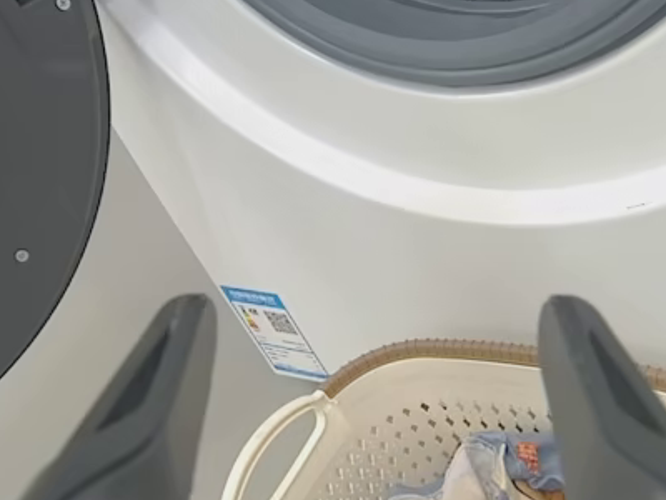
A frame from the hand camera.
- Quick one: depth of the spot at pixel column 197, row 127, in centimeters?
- about 50.3 cm
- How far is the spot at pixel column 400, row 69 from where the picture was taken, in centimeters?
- about 41.1 cm
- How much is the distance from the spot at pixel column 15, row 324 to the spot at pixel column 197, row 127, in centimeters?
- about 15.6 cm
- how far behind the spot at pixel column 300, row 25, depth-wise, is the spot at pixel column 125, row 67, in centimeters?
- about 7.9 cm
